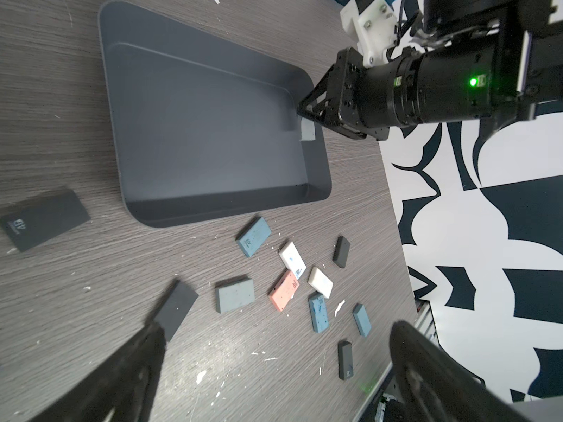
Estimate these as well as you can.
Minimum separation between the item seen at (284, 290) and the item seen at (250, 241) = 5.4cm
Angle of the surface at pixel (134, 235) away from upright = 90 deg
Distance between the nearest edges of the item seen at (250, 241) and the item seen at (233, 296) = 2.5cm
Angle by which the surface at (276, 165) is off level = 1 deg
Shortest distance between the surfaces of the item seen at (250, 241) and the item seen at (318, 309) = 11.5cm
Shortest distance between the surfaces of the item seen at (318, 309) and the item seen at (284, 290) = 3.6cm
